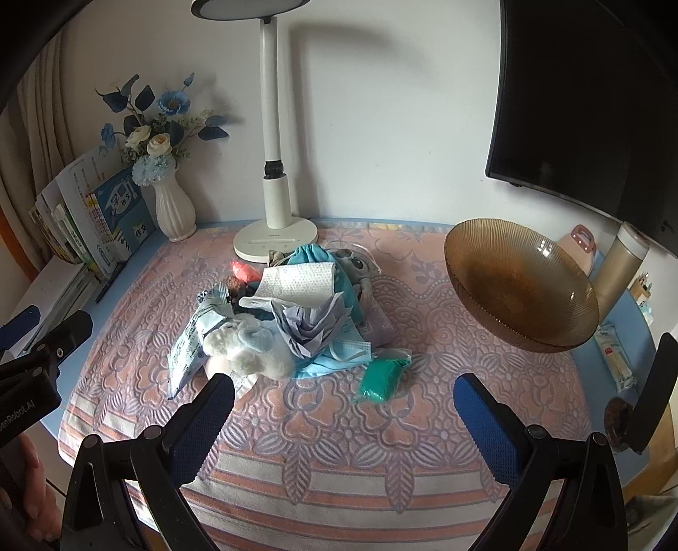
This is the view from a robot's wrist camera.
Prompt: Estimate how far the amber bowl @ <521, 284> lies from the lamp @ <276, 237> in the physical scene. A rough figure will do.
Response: Approximately 45 cm.

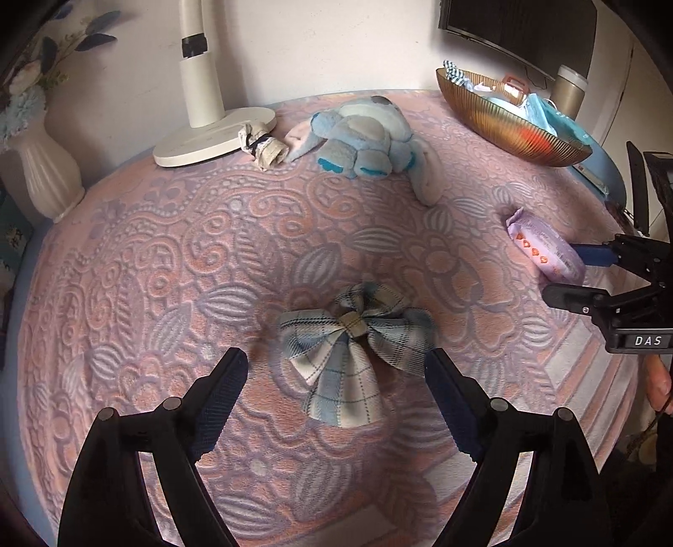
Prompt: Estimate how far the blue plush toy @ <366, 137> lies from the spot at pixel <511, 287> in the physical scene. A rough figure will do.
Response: Approximately 15 cm.

